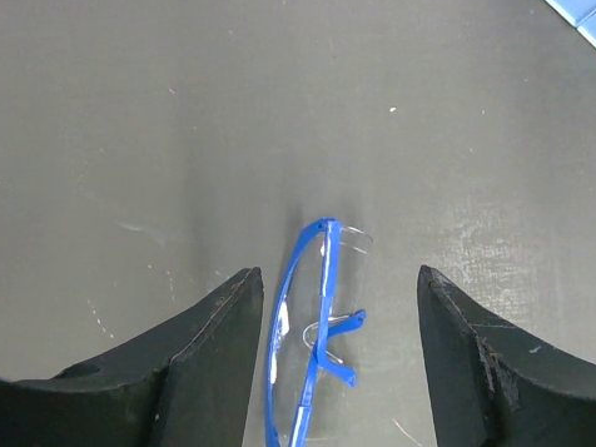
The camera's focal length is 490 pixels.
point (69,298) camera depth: 314 millimetres
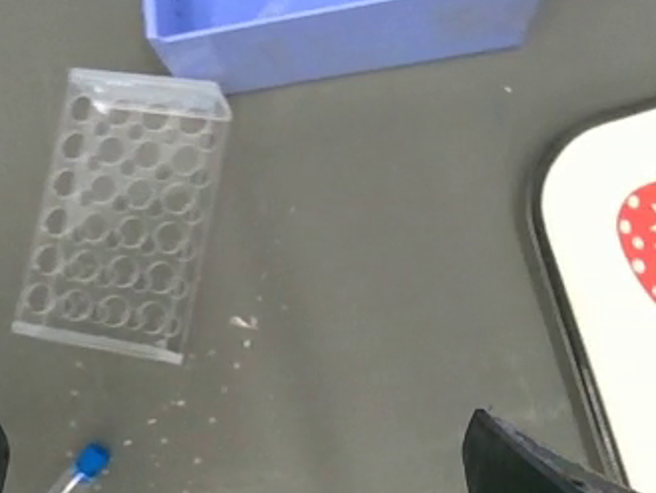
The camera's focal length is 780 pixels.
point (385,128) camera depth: 398 millimetres
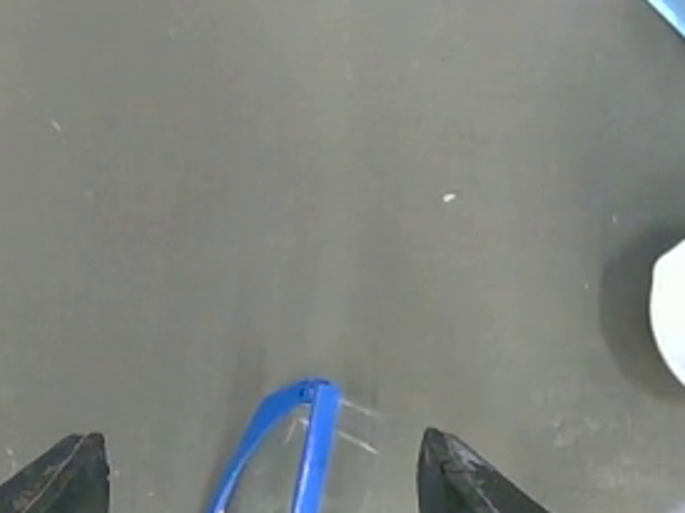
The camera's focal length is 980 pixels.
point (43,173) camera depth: 342 millimetres
